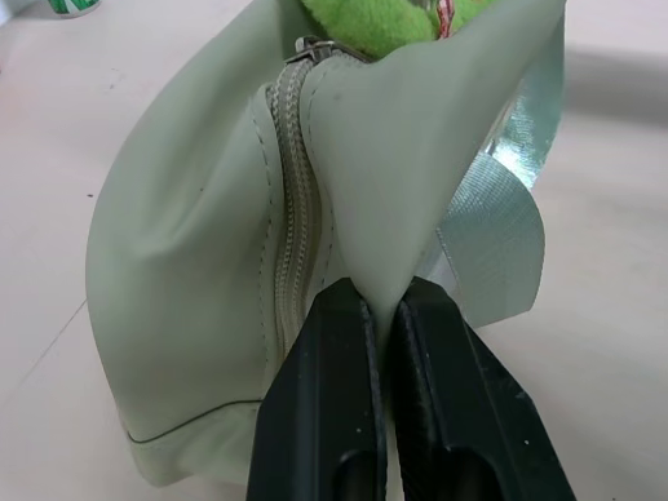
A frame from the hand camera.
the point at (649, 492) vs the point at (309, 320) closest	The point at (309, 320)
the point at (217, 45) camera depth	12 cm
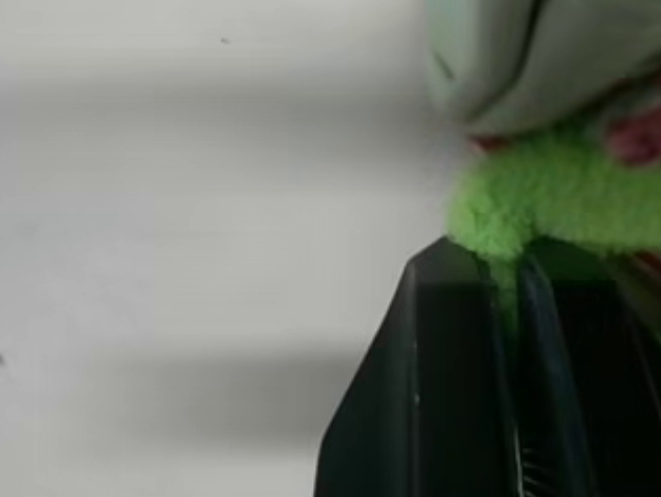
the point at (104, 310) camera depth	12 cm
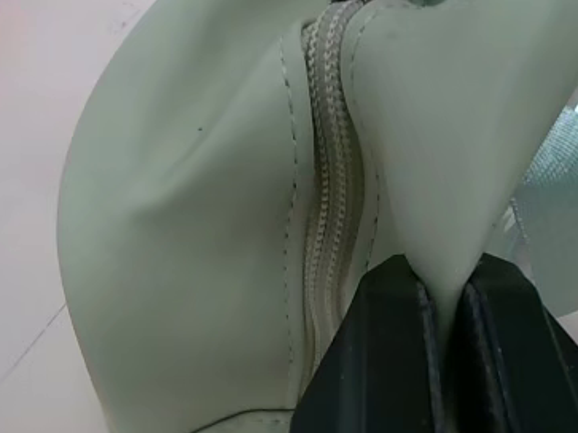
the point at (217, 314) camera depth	12 cm
